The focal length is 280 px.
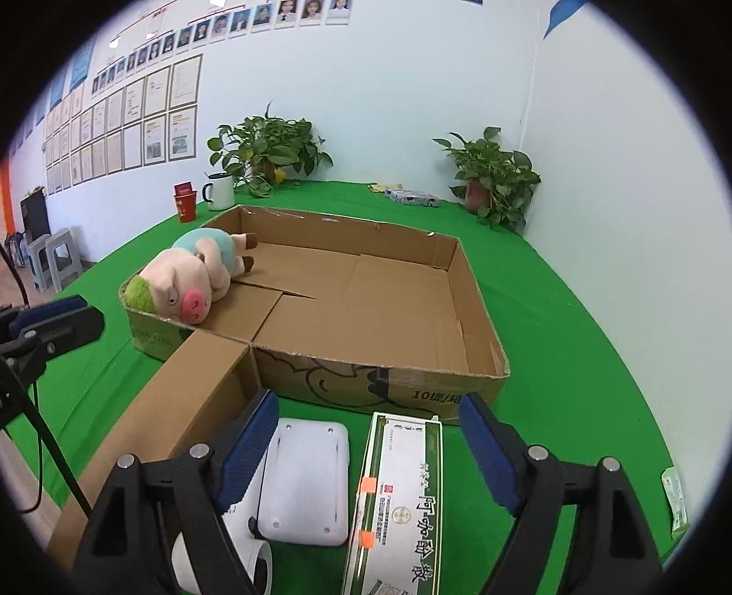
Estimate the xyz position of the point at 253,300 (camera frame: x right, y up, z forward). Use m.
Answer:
(-0.162, 0.023, 0.372)

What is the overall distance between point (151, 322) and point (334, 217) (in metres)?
0.366

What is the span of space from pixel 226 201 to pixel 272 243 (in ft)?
1.187

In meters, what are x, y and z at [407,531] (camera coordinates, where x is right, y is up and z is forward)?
(0.026, -0.142, 0.145)

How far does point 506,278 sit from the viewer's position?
573mm

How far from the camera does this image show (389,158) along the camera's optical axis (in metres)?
1.105

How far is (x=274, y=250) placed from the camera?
20.00 inches

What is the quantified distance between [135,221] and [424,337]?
6.888ft

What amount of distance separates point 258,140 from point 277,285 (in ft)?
2.747

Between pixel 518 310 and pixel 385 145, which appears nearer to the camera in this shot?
pixel 518 310

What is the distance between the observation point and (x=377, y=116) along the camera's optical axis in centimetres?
99.0

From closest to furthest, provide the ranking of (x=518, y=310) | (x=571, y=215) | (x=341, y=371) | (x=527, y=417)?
(x=341, y=371)
(x=527, y=417)
(x=518, y=310)
(x=571, y=215)

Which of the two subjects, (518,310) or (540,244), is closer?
(518,310)

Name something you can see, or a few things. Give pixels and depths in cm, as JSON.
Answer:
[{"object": "red cup", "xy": [185, 204], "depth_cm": 60.4}, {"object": "white mug", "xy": [219, 190], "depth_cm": 68.3}, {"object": "green-and-white medicine box", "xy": [398, 498], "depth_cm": 16.5}, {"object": "plush pig", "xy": [192, 279], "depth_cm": 26.6}, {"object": "shallow cardboard box", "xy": [402, 389], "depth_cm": 23.2}, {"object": "tissue pack", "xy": [412, 197], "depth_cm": 95.1}]

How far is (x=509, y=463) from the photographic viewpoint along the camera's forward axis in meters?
0.066

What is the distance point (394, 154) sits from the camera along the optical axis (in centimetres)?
108.9

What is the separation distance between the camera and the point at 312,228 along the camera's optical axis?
508 millimetres

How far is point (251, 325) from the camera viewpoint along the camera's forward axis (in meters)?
0.331
